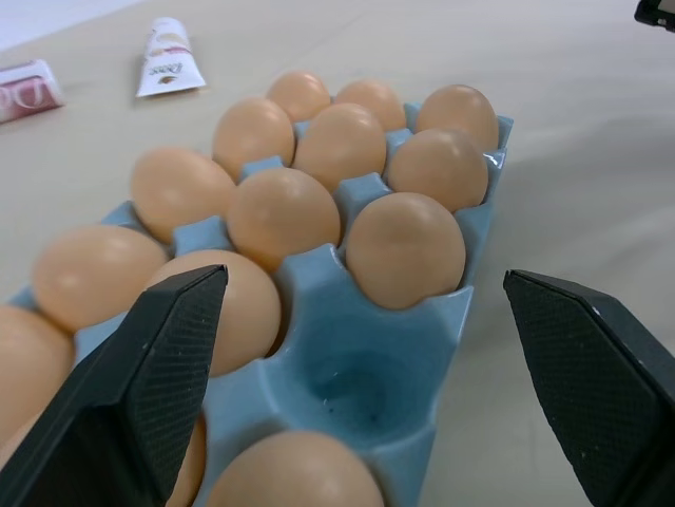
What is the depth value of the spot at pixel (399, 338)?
Somewhere near 12 cm.
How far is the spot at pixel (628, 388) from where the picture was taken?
Approximately 6 cm.
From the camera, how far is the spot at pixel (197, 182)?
Around 15 cm.
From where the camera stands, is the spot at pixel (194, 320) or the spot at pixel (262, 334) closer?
I'd say the spot at pixel (194, 320).
